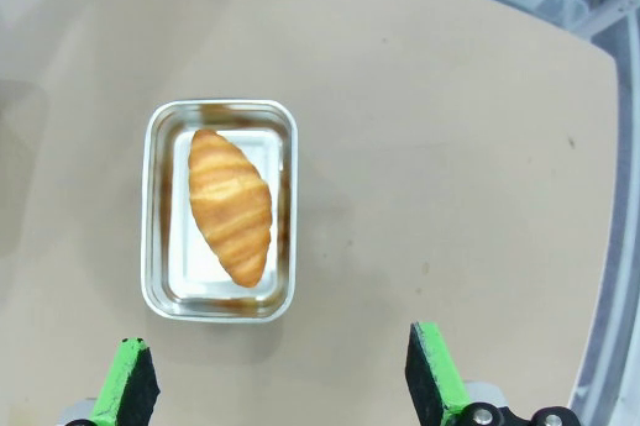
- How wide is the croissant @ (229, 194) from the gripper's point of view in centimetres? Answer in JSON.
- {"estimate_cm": 6.7}
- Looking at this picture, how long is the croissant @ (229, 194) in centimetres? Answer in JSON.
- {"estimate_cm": 11.6}
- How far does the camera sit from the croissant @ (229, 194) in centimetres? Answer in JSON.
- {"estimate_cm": 36.6}
